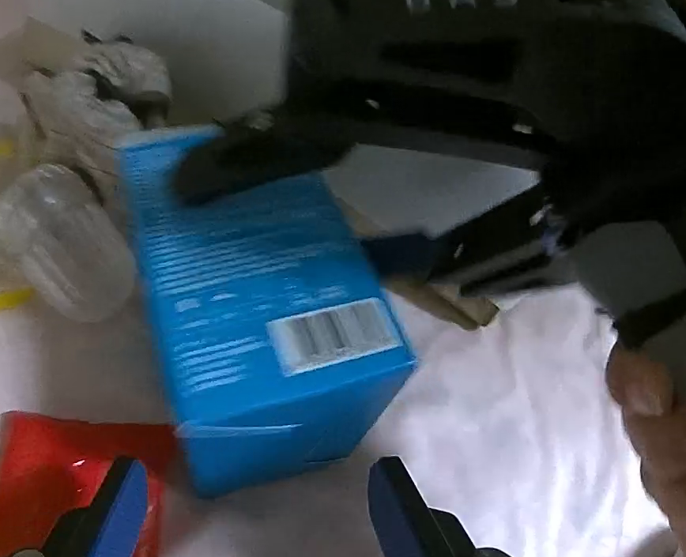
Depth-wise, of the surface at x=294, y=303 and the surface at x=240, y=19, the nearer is the surface at x=294, y=303.
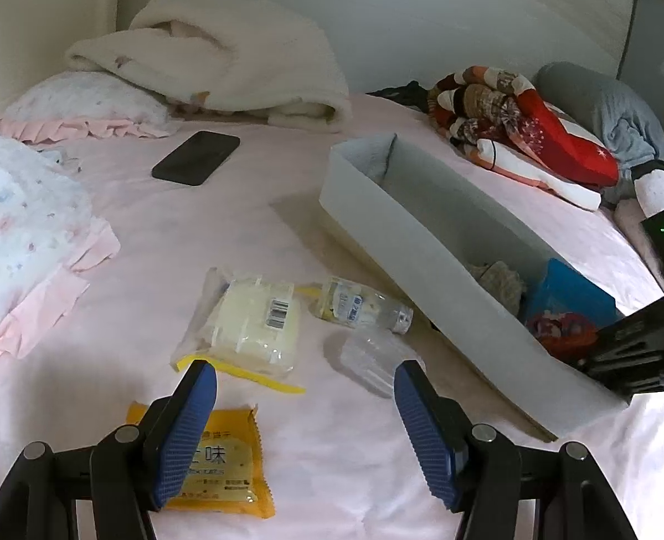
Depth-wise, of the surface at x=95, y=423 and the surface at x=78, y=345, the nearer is the surface at x=95, y=423.
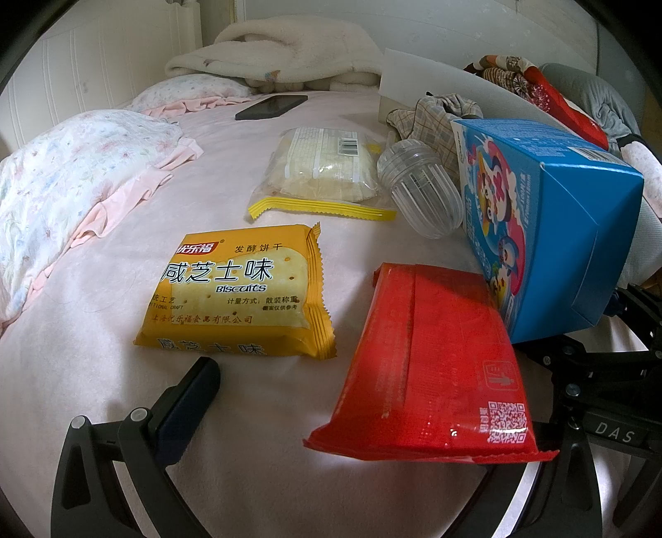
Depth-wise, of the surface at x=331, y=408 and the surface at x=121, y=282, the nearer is the surface at x=331, y=408.
